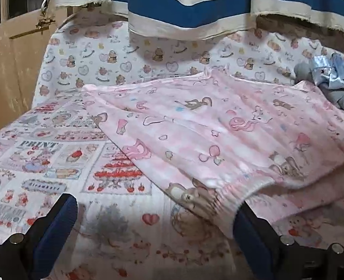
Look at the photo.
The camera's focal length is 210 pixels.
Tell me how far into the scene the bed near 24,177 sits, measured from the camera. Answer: Roughly 143 millimetres.
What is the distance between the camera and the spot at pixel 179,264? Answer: Maybe 95 millimetres.
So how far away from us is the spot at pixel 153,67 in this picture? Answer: The camera is 537 millimetres from the spot at pixel 153,67.
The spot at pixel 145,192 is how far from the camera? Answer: I'd estimate 140 millimetres.
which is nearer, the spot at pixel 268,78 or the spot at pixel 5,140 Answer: The nearer one is the spot at pixel 5,140.
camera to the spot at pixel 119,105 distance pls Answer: It's 287 millimetres away.
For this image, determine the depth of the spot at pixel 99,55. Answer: It's roughly 516 millimetres from the lens.
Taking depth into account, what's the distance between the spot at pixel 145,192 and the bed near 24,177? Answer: Around 111 millimetres.
